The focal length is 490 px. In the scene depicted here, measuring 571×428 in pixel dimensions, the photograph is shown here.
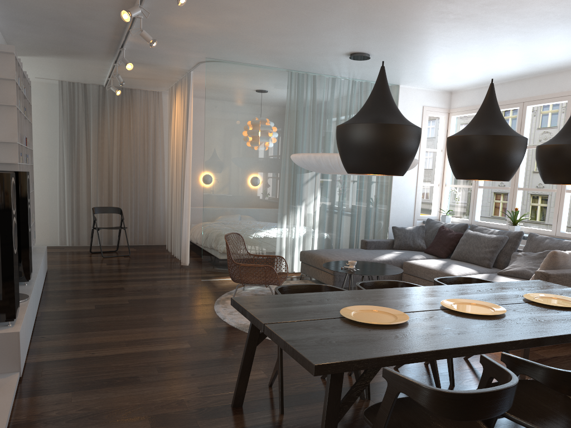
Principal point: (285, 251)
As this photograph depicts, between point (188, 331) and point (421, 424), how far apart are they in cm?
272

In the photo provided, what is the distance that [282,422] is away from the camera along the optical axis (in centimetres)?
281

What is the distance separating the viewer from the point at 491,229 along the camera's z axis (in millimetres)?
6180

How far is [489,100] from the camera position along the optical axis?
8.63 ft

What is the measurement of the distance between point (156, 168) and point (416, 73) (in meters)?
4.80

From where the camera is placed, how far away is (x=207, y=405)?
2.96 meters

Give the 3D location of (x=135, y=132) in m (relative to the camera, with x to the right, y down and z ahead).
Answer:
(-2.64, -2.09, 8.67)

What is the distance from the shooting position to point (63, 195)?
836cm

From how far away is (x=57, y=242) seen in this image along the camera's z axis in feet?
28.6

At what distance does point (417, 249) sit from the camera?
689 cm

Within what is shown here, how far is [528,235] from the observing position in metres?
5.63

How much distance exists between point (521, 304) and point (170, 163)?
21.2 ft

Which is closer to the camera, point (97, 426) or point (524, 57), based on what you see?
point (97, 426)

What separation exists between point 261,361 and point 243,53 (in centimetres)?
376

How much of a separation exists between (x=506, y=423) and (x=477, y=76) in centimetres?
491

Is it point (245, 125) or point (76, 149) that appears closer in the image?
point (245, 125)

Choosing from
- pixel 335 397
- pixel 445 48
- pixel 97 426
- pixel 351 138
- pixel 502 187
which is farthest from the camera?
pixel 502 187

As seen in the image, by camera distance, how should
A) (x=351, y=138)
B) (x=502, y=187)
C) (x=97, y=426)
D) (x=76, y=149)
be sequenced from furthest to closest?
(x=76, y=149) → (x=502, y=187) → (x=97, y=426) → (x=351, y=138)

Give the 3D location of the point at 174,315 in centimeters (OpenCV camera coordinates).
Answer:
(-108, 63, 480)

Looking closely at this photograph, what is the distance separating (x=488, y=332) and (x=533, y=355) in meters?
2.09

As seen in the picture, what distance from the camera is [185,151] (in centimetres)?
709

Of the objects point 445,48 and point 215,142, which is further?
point 215,142

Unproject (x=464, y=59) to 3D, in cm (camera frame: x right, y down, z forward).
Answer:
(202, -216, 556)
